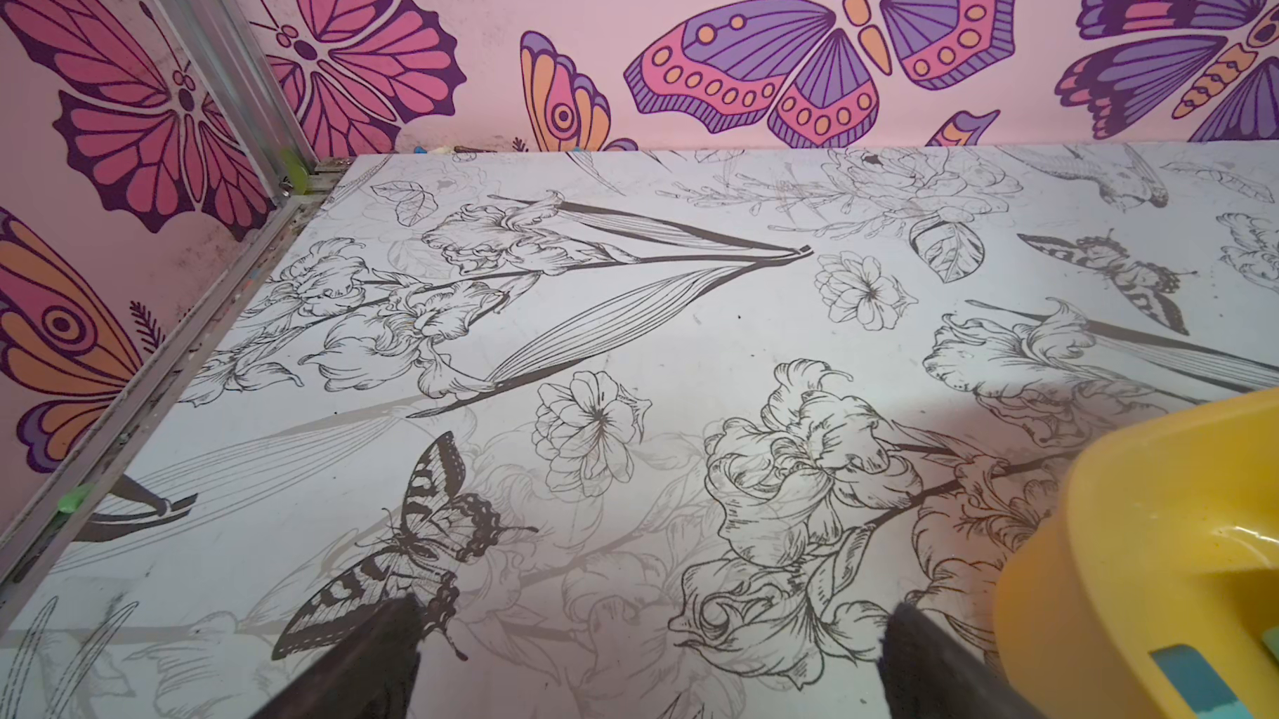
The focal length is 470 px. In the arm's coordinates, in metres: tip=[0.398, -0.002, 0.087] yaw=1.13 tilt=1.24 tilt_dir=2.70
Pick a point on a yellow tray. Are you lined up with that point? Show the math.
Yellow tray: at (1191, 546)
Going straight down, the gripper lands at: (663, 714)
Error right in the picture ≈ 0.202 m
Error up in the picture ≈ 0.047 m
Picture right, in the arm's axes = (cos(yaw), sin(yaw)) = (cos(1.13), sin(1.13)) = (0.427, 0.904)
Picture up, in the arm's axes = (-sin(yaw), cos(yaw)) = (-0.904, 0.427)
Move = error right * picture right + error up * picture up = 0.202 * (0.427, 0.904) + 0.047 * (-0.904, 0.427) = (0.044, 0.203) m
Goal = tip + move = (0.398, -0.002) + (0.044, 0.203) = (0.442, 0.201) m
Distance to move = sqrt(0.044^2 + 0.203^2) = 0.208 m
Lined up (within 0.02 m)? 0.208 >= 0.02, so no
